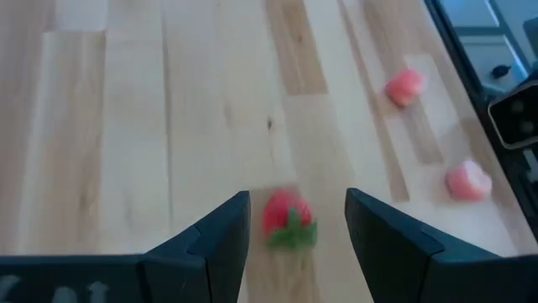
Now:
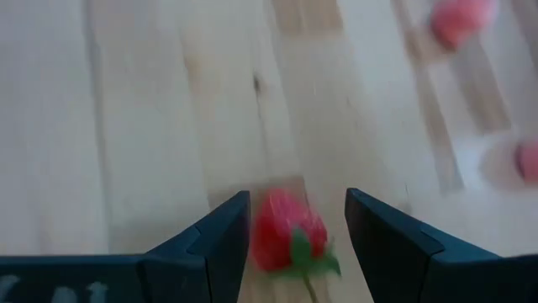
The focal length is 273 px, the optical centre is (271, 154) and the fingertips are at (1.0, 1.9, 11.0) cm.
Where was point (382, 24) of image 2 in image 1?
[354, 91]
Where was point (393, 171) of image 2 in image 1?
[360, 184]
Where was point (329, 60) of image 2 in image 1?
[318, 110]
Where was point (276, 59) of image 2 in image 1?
[283, 108]
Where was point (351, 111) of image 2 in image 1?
[332, 144]
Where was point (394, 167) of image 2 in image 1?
[361, 181]
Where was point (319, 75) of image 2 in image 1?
[311, 119]
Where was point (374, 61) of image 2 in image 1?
[348, 113]
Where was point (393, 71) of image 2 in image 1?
[361, 121]
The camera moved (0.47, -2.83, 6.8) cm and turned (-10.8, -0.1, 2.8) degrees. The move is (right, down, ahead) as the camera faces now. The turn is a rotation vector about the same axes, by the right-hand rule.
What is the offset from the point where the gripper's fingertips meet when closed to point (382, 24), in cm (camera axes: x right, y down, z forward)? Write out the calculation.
Same point in image 1: (354, 91)
Lens distortion: small
Corrected for the turn = (354, 91) rotated by (10.8, 0.1, -2.8) degrees = (355, 29)
Disparity in x = 355 - 382 = -27 px
Pixels from centre = 355 - 271 = 84 px
Depth = (focal length * move right - pixels from centre * move ahead) / disparity = (273 * 0.47 - 84 * 6.8) / (-27) = (128.31 - 571.2) / (-27) = -442.89 / (-27) = 16.4 cm
Right of the camera ≈ 6.8 cm
Down from the camera ≈ -7.9 cm
Offset = (right, down, depth) - fingertips = (6.8, -7.9, 16.4) - (1.0, 1.9, 11.0) = (5.8, -9.8, 5.4) cm
Between the fingers? no
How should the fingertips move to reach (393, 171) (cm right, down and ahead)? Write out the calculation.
Same point in image 1: (360, 184)
Lens distortion: small
Corrected for the turn = (360, 184) rotated by (10.8, 0.1, -2.8) degrees = (361, 128)
Disparity in y = 128 - 171 = -43 px
Pixels from centre = 128 - 154 = -26 px
Depth = (focal length * move down - pixels from centre * move ahead) / disparity = (273 * (-2.83) - (-26) * 6.8) / (-43) = (-772.59 - (-176.8)) / (-43) = -595.79 / (-43) = 13.9 cm
Right of the camera = (x - centre x) * depth / focal length = (393 - 271) * 13.9 / 273 = 6.2 cm
Down from the camera = (y - centre y) * depth / focal length = (171 - 154) * 13.9 / 273 = 0.9 cm
Offset = (right, down, depth) - fingertips = (6.2, 0.9, 13.9) - (1.0, 1.9, 11.0) = (5.2, -1.0, 2.9) cm
Between the fingers? no
